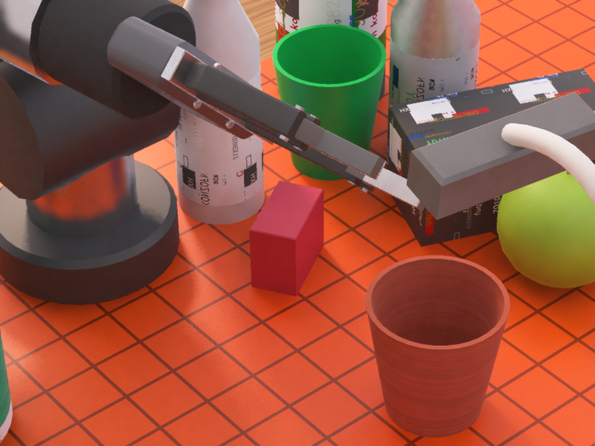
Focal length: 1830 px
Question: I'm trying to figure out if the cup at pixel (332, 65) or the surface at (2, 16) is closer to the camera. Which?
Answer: the surface at (2, 16)

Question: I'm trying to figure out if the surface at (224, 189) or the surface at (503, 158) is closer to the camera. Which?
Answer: the surface at (503, 158)

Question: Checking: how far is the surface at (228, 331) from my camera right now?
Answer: 1085 mm

